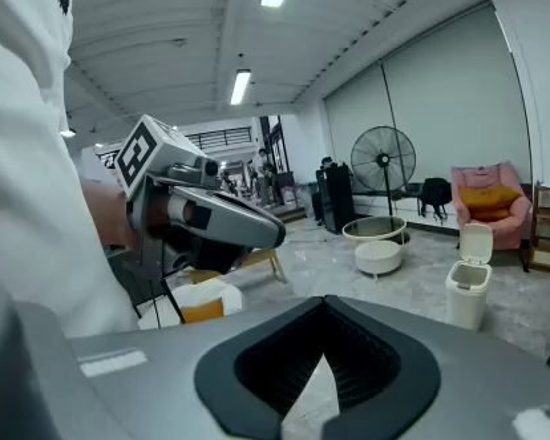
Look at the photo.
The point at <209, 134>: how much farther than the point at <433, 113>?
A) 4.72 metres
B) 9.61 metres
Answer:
A)
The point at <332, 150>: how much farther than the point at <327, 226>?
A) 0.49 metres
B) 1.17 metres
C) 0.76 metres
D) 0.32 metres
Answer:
C)
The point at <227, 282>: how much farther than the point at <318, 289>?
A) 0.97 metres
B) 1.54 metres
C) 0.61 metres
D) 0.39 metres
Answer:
C)
